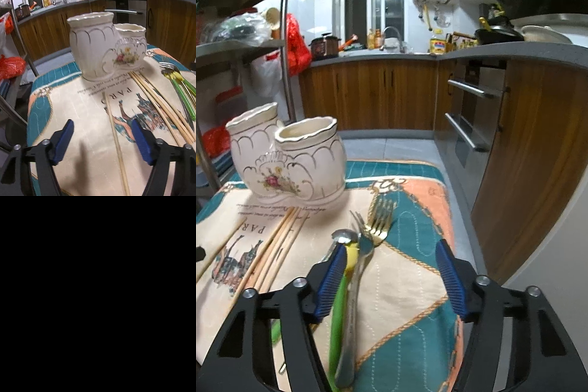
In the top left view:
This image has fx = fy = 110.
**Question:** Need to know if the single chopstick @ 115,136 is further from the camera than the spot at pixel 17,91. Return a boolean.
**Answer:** False

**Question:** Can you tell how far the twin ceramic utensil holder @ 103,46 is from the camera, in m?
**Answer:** Around 0.157 meters.

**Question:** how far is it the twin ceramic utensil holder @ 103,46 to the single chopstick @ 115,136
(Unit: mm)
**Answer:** Around 141 millimeters.

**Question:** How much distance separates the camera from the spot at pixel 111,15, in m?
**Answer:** Around 0.133 meters.

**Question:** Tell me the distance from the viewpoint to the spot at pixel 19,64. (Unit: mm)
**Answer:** Around 421 millimeters.

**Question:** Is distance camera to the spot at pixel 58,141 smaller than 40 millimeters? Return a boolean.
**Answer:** False

